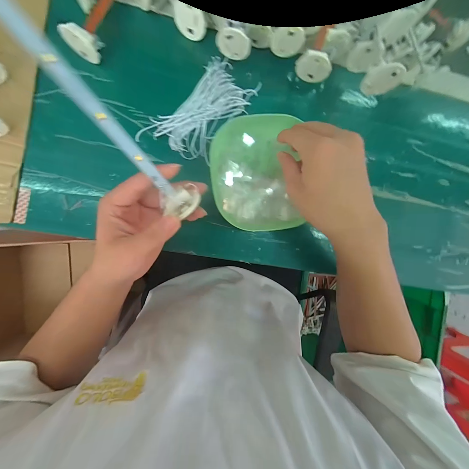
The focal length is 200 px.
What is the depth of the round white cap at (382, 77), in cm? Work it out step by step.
Endpoints: (360, 90), (405, 66)
Actual size: about 5.5 cm
Size in pixels = sqrt((405 - 360)^2 + (90 - 66)^2) = 51 px
Depth = focal length * actual size / size in pixels = 200 * 5.5 / 51 = 21.6 cm
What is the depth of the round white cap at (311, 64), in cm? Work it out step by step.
Endpoints: (294, 66), (332, 66)
Actual size: about 4.5 cm
Size in pixels = 332 - 294 = 38 px
Depth = focal length * actual size / size in pixels = 200 * 4.5 / 38 = 23.7 cm
